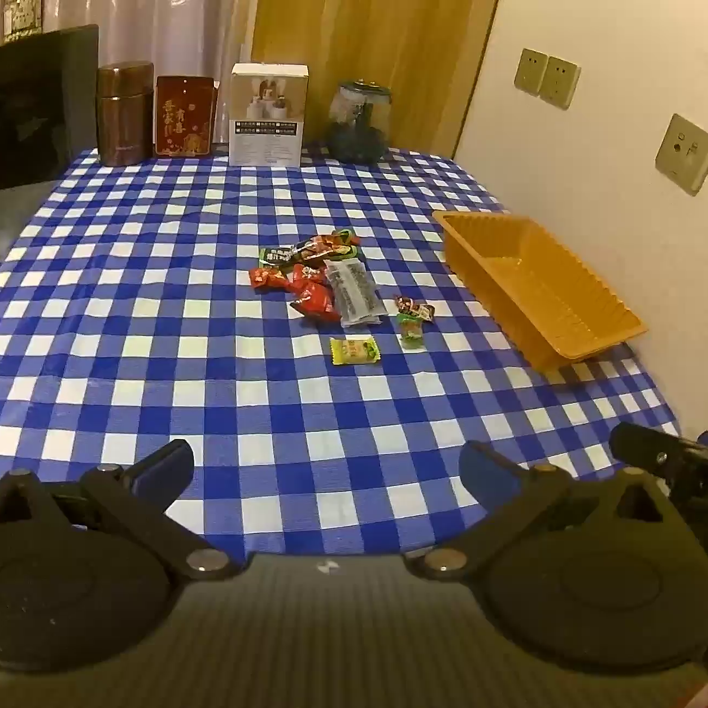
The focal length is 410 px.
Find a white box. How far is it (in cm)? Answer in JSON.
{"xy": [266, 94], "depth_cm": 59.5}
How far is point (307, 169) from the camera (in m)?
0.70
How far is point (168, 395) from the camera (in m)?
0.33
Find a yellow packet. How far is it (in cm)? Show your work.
Position in the image: (345, 350)
Edges: (331, 351), (378, 350)
Apparent span = √((378 − 331)² + (351 − 350)²) = 47 px
Real span ≈ 4.6 cm
Distance = focal length × real span / apparent span = 410 × 4.6 / 47 = 40.1 cm
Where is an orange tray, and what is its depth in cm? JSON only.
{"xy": [556, 311], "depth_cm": 50.3}
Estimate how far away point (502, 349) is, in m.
0.43
